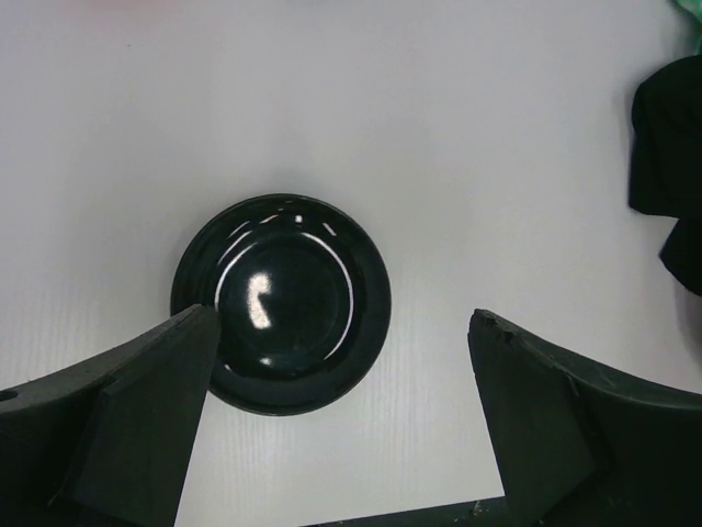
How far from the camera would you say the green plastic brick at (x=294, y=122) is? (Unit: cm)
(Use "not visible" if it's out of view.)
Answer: not visible
Which is further into the scene, point (x=197, y=273) or point (x=369, y=374)?
Answer: point (x=369, y=374)
what depth is the round black plate at (x=284, y=302) at
(Unit: cm)
(Use "not visible" if it's out of view.)
Answer: 29.7
